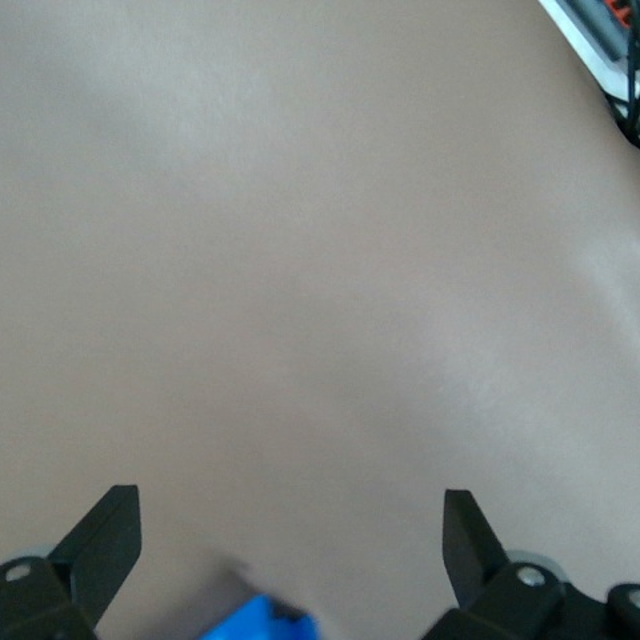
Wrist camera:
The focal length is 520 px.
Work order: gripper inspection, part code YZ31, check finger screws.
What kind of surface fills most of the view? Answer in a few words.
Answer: A plain, smooth beige surface
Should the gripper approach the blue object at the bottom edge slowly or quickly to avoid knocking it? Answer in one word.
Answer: Slowly
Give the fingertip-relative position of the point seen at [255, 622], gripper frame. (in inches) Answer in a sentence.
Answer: From the current fingertip position, the point seen at [255, 622] is reached by moving 2.1 in to the left, 9.3 in down and 11.3 in forward.
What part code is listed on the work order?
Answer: The part code listed is YZ31.
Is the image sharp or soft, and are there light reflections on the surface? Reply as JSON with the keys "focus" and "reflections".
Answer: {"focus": "soft", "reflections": true}
